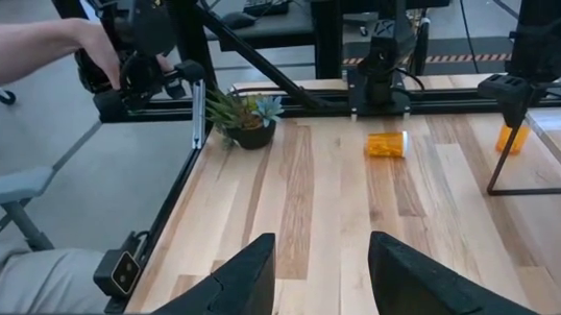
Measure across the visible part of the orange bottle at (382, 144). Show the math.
Actual size ≈ 6.9 cm
Edges: (367, 144), (408, 144)
Size in the image = 408 − 367 = 41 px
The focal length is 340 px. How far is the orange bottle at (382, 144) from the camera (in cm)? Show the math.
Depth = focal length × actual size / size in the image = 340 × 6.9 / 41 = 57.2 cm
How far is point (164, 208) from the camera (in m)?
0.566
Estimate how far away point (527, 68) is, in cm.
41.0
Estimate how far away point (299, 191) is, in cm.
56.9
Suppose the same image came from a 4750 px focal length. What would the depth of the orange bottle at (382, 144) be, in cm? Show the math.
Depth = focal length × actual size / size in the image = 4750 × 6.9 / 41 = 799.4 cm
